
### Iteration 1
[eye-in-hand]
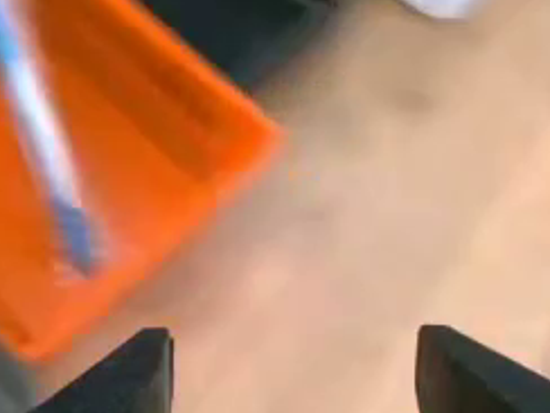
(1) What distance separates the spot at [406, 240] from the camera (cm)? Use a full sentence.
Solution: Relative to the camera, the spot at [406, 240] sits at a depth of 29.9 centimetres.
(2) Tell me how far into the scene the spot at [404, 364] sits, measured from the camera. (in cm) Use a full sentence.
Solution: The camera is separated from the spot at [404, 364] by 27.6 centimetres.
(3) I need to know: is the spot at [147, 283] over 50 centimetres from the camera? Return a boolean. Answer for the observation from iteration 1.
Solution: False

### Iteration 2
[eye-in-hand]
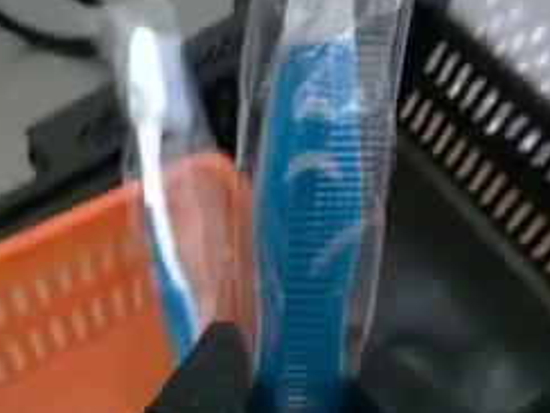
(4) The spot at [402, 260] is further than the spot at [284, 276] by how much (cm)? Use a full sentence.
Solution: Relative to the spot at [284, 276], the spot at [402, 260] is further back by 19.6 centimetres.
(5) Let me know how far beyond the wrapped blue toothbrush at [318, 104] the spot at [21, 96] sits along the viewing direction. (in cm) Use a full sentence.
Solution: The distance from the camera to the spot at [21, 96] minus the distance to the wrapped blue toothbrush at [318, 104] comes out to 131.3 centimetres.
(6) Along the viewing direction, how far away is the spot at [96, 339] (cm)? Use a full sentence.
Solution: The picture puts the spot at [96, 339] at a depth of 23.5 centimetres.
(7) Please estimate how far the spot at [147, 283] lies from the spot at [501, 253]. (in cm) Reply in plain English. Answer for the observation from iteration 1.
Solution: Straight-line distance, the spot at [147, 283] to the spot at [501, 253]: 14.4 centimetres.
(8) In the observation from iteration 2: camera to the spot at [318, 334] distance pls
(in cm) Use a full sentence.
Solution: The spot at [318, 334] sits 8.0 centimetres from the camera.

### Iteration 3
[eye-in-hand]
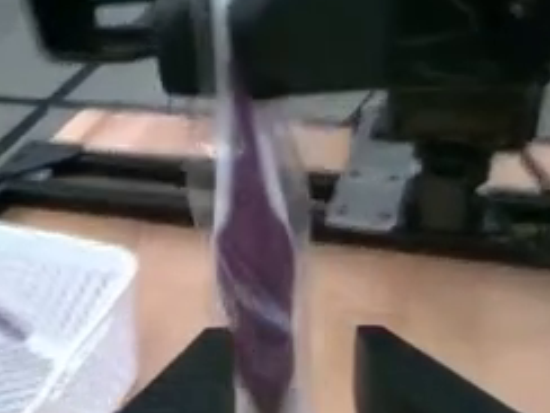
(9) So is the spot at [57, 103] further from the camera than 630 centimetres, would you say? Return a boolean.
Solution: False
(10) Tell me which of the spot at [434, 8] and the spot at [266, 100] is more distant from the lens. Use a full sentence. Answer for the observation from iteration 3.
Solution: Of the spot at [434, 8] and the spot at [266, 100], the more remote from the camera is the spot at [434, 8].
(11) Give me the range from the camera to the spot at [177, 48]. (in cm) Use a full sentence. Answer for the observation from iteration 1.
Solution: Measured from the camera, the spot at [177, 48] is 25.0 centimetres away.
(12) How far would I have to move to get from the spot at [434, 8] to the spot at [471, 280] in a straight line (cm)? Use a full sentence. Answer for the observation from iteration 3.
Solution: The actual distance between the spot at [434, 8] and the spot at [471, 280] is close to 40.6 centimetres.
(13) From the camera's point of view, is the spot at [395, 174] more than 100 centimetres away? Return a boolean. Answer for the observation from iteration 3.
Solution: False
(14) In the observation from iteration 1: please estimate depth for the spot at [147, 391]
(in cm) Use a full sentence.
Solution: The spot at [147, 391] is at a depth of 8.3 centimetres.
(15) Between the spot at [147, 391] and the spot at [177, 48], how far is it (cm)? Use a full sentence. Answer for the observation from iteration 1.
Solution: A straight line from the spot at [177, 48] to the spot at [147, 391] would be 18.4 centimetres long.
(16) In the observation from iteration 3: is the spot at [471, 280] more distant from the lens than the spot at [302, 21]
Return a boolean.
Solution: True
